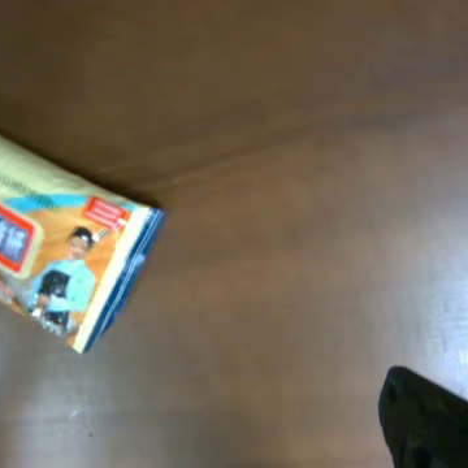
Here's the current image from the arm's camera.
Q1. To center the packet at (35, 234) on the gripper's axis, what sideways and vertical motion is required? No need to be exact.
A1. Move 10 cm left and 6 cm down.

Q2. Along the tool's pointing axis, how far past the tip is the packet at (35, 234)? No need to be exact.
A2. The packet: 20 cm.

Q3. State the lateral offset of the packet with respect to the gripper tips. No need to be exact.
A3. Close to 10 cm left.

